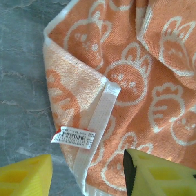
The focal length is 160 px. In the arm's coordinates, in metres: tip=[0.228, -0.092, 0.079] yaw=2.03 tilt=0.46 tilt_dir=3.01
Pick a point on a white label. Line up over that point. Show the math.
White label: pixel (73, 136)
Where the gripper would land: (72, 132)
Gap right in the image ≈ 0.001 m
Gap up in the image ≈ -0.004 m
Image right, in the arm's axes = (cos(yaw), sin(yaw)) = (cos(2.03), sin(2.03)) = (-0.443, 0.896)
Image up, in the arm's axes = (-sin(yaw), cos(yaw)) = (-0.896, -0.443)
Move = gap right × image right + gap up × image up = 0.001 × (-0.443, 0.896) + (-0.004) × (-0.896, -0.443) = (0.003, 0.003) m
Goal = tip + move = (0.228, -0.092) + (0.003, 0.003) = (0.231, -0.089) m
Length of the move = √(0.003² + 0.003²) = 0.004 m
Lined up already (within 0.02 m)? 0.004 < 0.02, so yes
